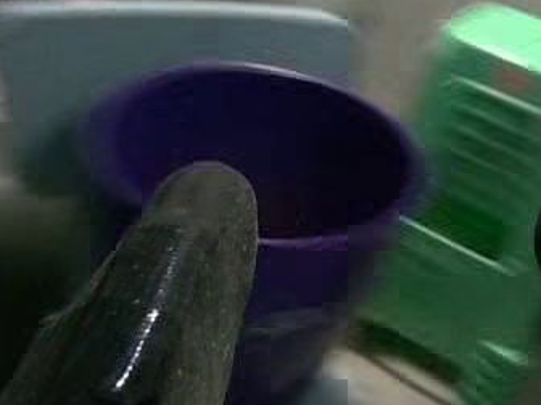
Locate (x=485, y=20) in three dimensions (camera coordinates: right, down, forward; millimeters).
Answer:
(316, -269, 908)

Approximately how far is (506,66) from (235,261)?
0.83 metres

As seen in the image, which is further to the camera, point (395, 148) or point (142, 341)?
point (395, 148)

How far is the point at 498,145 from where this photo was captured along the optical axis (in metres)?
0.89

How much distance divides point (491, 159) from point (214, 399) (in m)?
0.88

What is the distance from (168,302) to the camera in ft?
0.22

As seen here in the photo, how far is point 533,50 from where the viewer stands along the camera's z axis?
83.9cm

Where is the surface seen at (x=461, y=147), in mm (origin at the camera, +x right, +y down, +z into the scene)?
(277, -80, 914)

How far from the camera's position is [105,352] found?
62 millimetres

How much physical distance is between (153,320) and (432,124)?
0.90 m

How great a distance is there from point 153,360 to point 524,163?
0.90 metres

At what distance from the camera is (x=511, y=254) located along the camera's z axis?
93.7cm

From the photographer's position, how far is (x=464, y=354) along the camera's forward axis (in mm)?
1028

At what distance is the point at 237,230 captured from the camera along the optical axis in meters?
0.09

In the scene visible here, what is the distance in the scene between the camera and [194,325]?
0.07 meters

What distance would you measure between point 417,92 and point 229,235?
0.87 m

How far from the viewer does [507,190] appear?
90.8 centimetres

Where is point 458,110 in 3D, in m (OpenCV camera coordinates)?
(0.267, -0.131, 0.893)
